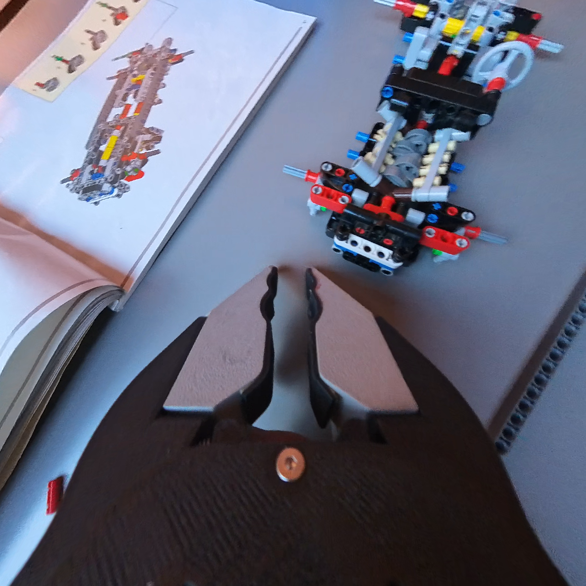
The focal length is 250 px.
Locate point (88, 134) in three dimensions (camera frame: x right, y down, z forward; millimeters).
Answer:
(-153, -119, 184)

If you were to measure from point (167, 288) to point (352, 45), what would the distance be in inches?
9.30

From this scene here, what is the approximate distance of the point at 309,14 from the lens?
207mm

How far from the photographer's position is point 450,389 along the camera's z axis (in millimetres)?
68

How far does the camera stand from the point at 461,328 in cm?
14.1

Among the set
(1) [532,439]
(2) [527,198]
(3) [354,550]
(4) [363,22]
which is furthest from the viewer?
(4) [363,22]

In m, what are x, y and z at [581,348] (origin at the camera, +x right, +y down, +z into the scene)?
(0.158, 0.031, 0.135)

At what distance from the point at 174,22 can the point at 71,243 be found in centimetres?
20.7

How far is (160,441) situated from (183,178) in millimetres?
168

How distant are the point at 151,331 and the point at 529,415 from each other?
210 millimetres

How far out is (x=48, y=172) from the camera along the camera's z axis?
178 mm

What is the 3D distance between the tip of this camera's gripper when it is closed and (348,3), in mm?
241

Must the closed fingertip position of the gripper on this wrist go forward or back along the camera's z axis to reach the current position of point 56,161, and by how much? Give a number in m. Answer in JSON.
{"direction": "forward", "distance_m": 0.027}

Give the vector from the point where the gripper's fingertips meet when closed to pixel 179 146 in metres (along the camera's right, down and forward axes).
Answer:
(-0.082, -0.091, 0.026)

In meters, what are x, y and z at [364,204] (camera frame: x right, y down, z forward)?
(0.040, -0.049, 0.137)

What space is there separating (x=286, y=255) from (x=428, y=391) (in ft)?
0.37

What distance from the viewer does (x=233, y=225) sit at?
0.17 m

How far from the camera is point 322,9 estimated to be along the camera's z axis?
0.21 meters

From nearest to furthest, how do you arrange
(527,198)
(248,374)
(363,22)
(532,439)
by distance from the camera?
1. (248,374)
2. (532,439)
3. (527,198)
4. (363,22)

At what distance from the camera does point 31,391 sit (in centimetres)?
12.4

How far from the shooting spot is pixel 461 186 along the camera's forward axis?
16.2cm

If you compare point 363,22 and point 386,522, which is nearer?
point 386,522

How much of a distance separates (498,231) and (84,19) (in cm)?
37.5

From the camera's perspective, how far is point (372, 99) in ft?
0.60

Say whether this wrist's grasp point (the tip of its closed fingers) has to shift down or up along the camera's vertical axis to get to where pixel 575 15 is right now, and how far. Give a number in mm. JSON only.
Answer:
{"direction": "up", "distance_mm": 199}

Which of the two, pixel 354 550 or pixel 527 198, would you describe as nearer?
pixel 354 550

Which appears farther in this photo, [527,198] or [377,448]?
[527,198]
